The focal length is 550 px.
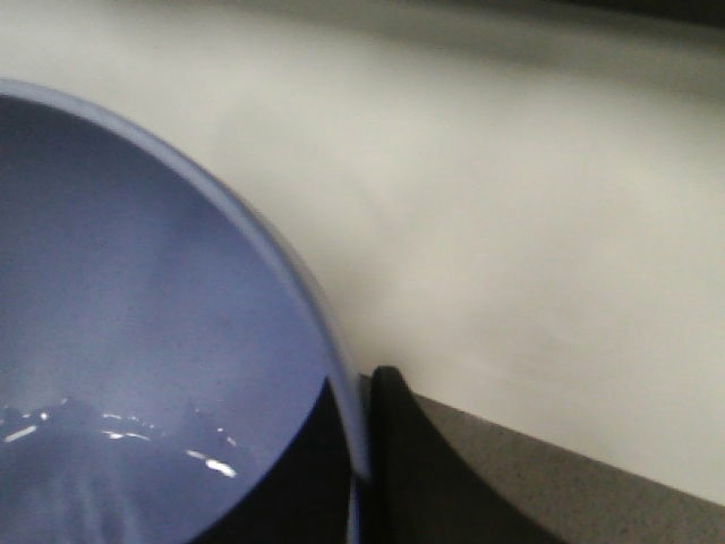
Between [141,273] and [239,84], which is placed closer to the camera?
[141,273]

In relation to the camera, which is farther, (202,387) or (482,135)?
(482,135)

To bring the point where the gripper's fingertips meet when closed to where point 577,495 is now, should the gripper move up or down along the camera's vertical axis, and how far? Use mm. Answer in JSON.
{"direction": "down", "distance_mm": 128}

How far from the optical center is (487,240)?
1.155 feet

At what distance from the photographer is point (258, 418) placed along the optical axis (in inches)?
6.09

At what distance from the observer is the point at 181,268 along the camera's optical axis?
5.99 inches

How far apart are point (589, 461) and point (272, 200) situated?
29.2 cm

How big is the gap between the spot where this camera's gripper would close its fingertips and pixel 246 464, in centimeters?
5.7

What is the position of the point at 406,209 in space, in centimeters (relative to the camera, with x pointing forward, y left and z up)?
(35.7, -2.5, 3.3)

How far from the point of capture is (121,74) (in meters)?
0.361

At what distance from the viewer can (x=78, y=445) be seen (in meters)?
0.161

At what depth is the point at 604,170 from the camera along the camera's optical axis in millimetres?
300

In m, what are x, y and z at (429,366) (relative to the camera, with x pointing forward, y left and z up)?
(0.438, -0.050, -0.084)

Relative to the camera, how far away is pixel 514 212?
334 millimetres

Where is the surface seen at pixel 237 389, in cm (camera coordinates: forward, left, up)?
(15.6, 3.6, -3.6)

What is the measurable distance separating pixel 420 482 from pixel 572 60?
0.254 metres

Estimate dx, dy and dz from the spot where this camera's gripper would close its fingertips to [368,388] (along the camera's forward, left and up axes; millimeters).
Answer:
(-14, 0, 8)

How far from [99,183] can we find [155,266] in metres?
0.026

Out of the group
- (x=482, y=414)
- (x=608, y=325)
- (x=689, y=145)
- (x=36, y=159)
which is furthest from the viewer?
(x=482, y=414)

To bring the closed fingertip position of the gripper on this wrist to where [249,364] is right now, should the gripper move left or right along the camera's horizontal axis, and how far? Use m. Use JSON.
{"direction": "left", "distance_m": 0.033}

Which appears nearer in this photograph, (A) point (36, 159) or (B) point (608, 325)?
(A) point (36, 159)

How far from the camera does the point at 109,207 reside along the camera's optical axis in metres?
0.146

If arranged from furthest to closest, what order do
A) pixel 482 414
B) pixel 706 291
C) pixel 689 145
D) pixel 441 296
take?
pixel 482 414, pixel 441 296, pixel 706 291, pixel 689 145

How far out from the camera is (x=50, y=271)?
154 millimetres

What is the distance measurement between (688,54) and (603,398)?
241 mm

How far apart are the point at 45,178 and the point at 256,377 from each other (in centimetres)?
7.4

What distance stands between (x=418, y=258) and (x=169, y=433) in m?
0.243
